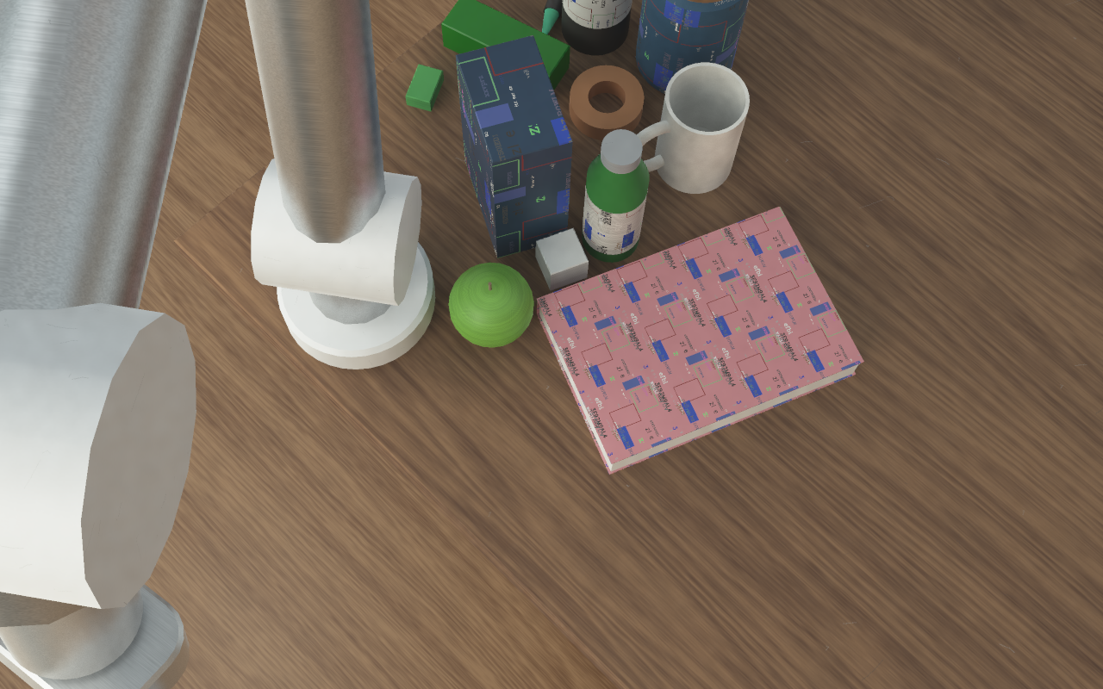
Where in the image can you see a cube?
(562, 258)

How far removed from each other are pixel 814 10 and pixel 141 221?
2.885 feet

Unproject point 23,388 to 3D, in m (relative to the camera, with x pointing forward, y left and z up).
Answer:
(0.377, 0.150, -0.013)

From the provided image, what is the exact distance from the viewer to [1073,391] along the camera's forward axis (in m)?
1.059

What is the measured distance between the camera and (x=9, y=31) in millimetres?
423

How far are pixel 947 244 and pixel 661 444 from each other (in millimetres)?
307

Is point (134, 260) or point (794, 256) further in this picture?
point (794, 256)

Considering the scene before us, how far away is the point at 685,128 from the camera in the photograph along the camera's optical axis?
1.032m

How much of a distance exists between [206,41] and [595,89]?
132.5cm

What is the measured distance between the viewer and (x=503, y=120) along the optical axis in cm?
95.9

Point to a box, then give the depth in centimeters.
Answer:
(514, 144), 95.2 centimeters

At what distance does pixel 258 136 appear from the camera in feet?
7.232

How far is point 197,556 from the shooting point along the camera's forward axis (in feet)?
6.376

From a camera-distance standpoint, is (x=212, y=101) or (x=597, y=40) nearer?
(x=597, y=40)

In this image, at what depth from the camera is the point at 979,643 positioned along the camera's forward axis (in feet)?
3.229

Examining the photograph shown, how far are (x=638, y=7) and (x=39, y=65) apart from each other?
83.4 cm

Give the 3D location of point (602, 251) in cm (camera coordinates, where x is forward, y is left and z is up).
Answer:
(107.7, -4.2, 7.6)

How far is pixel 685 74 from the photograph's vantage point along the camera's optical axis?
1057 millimetres

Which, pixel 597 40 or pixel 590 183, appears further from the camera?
pixel 597 40
